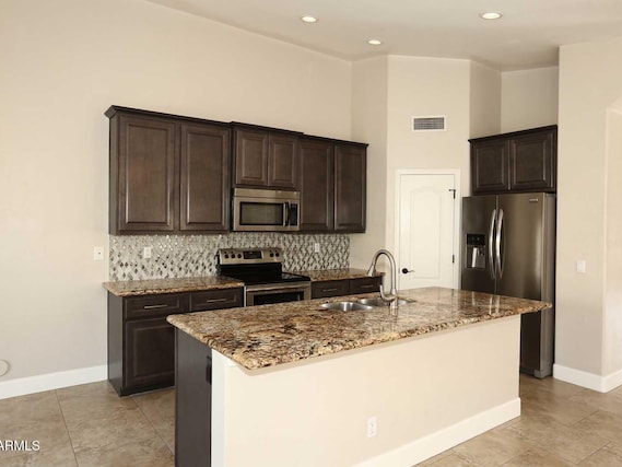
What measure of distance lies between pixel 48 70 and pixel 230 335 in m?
3.14

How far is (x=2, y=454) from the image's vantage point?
2.90 metres

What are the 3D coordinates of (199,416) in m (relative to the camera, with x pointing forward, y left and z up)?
(2.39, 0.58, -0.94)

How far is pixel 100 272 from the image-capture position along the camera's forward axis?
4220mm

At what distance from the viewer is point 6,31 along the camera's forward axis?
3739 mm

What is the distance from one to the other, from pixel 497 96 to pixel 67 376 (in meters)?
5.63

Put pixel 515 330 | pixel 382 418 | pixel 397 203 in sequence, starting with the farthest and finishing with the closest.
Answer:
1. pixel 397 203
2. pixel 515 330
3. pixel 382 418

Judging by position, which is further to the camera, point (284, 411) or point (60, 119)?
point (60, 119)

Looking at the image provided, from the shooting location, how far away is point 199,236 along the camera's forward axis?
4698mm

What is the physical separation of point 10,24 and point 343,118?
11.7 feet

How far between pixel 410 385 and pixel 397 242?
9.07 feet

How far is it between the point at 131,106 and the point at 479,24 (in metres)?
3.33

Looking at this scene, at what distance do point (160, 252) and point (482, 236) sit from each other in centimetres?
335

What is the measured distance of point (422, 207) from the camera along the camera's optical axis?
5.41 m

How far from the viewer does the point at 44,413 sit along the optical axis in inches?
137

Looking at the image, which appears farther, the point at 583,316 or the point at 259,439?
the point at 583,316

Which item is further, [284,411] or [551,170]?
[551,170]

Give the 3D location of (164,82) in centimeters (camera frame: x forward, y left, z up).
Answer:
(448, 142, 146)

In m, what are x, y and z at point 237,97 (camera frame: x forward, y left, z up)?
(4.96, 0.78, 1.45)

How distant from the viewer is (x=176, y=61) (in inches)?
179

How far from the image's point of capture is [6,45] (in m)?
3.74

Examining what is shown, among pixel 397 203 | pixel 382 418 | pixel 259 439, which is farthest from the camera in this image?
pixel 397 203

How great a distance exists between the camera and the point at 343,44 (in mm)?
5141
